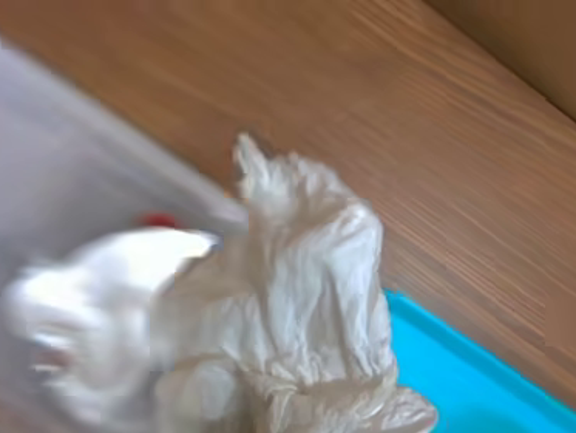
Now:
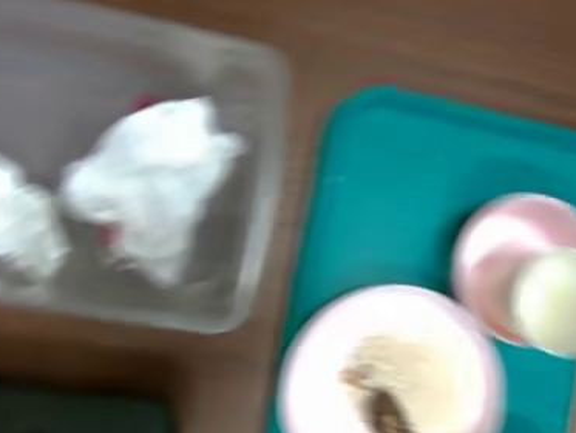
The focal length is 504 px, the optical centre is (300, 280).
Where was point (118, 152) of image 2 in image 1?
[96, 274]
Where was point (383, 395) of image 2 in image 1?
out of view
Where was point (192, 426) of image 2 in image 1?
out of view
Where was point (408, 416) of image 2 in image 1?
out of view
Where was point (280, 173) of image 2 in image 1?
hidden
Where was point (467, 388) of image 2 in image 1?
out of view
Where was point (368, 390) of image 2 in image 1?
out of view
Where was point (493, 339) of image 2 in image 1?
out of view
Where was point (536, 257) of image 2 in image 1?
out of view
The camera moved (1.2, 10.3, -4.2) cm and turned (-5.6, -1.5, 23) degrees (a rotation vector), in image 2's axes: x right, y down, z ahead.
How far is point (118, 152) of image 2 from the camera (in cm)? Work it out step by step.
In image 1: (96, 274)
Lens distortion: small
Without the rotation = (96, 274) rotated by (5.6, 1.5, -23) degrees = (115, 303)
Shift in y = 303 - 152 = 151 px
Pixels from centre = 303 - 280 = 23 px
Depth = (focal length * move down - pixels from centre * move ahead) / shift = (504 * 10.3 - 23 * (-4.2)) / 151 = (5191.2 - (-96.6)) / 151 = 5287.8 / 151 = 35.0 cm
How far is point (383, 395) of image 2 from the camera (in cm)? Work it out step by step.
In image 1: out of view, so can't triangulate
Depth by eye: about 41.5 cm
